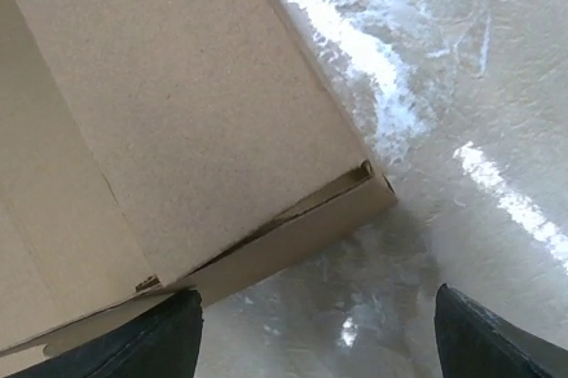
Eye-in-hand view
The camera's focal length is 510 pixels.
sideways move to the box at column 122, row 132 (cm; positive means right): -4.0
